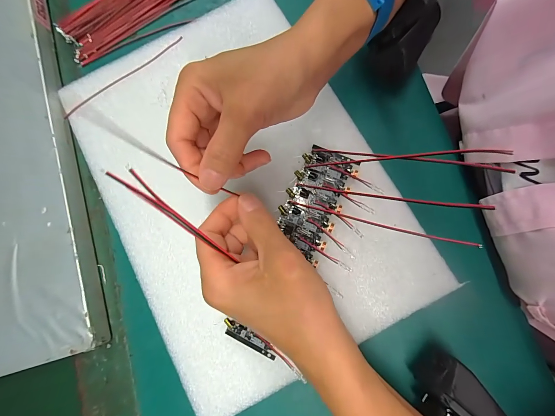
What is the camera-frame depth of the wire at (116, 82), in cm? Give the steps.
Edges: (64, 116), (182, 38)
Actual size parallel to the image plane ≈ 13.0 cm
Apparent size = √((182 - 64)² + (116 - 38)²) = 141 px
Focal length ≈ 270 px
Depth = focal length × actual size / apparent size = 270 × 13.0 / 141 = 24.9 cm
